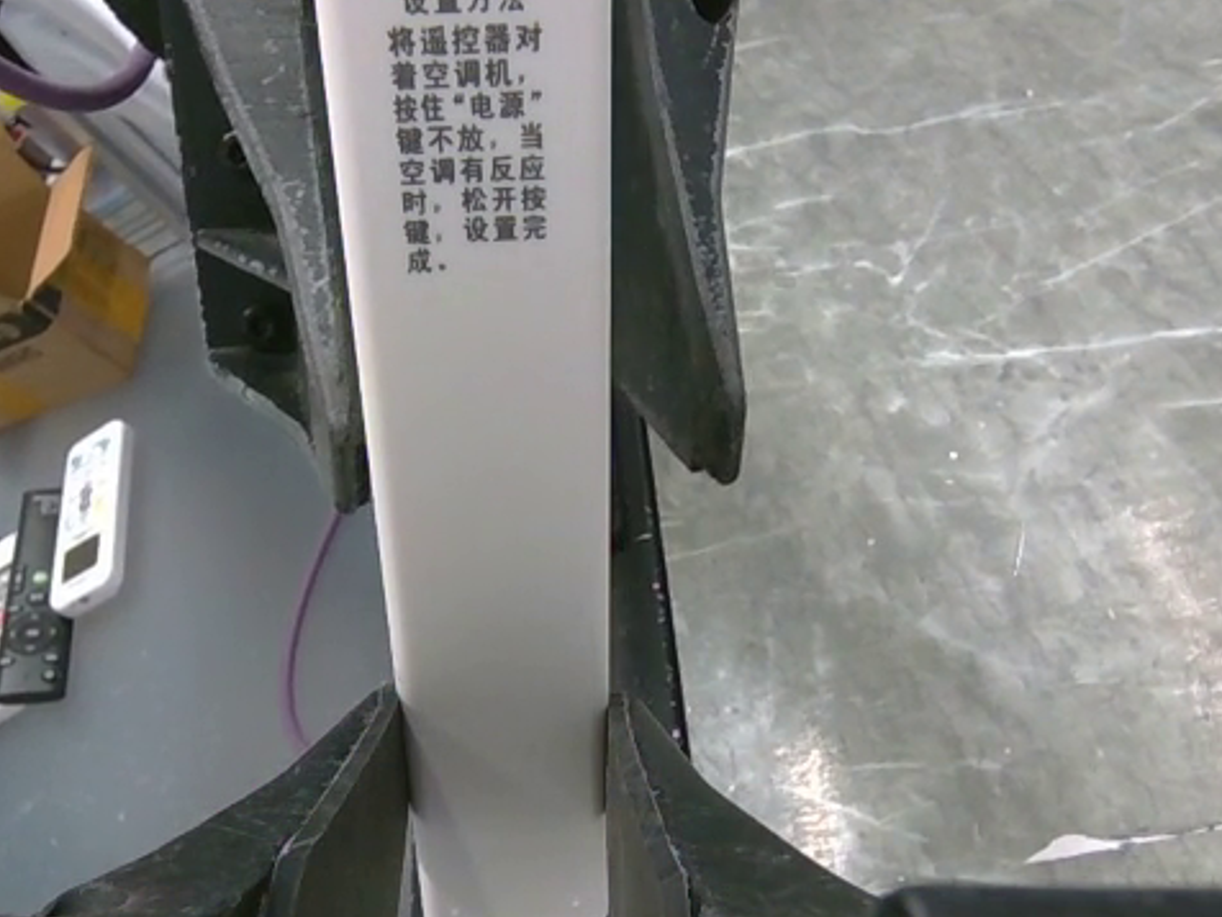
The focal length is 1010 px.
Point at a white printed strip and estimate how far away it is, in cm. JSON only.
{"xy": [463, 86], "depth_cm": 10.1}
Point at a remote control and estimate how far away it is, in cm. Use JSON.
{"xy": [29, 676], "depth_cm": 57.1}
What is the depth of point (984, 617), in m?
0.343
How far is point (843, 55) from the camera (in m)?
0.501
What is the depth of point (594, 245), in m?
0.110
